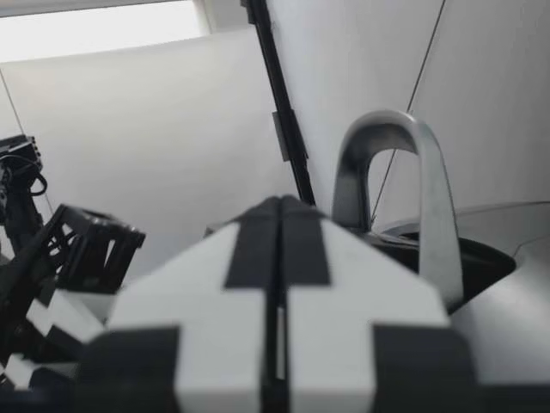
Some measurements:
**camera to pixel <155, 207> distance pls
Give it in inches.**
37.7 in

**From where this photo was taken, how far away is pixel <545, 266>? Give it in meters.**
0.264 m

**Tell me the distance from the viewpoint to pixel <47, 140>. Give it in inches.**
36.1 in

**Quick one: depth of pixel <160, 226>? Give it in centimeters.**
96.7 cm

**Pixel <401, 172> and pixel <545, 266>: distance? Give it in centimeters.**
38.5 cm

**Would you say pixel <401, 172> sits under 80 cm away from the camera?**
Yes

